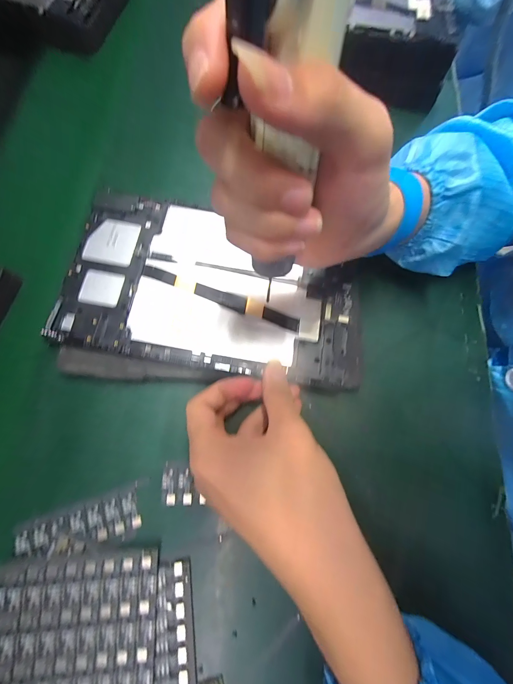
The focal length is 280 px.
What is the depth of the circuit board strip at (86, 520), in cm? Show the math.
Endpoints: (12, 554), (138, 508)
Physical size ≈ 9.7 cm
Apparent size = √((138 - 12)² + (554 - 508)²) = 134 px
Depth = focal length · physical size / apparent size = 280 · 9.7 / 134 = 20.3 cm
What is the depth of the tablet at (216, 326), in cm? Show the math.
Endpoints: (41, 330), (361, 354)
Physical size ≈ 28.0 cm
Apparent size = √((361 - 41)² + (354 - 330)²) = 321 px
Depth = focal length · physical size / apparent size = 280 · 28.0 / 321 = 24.4 cm
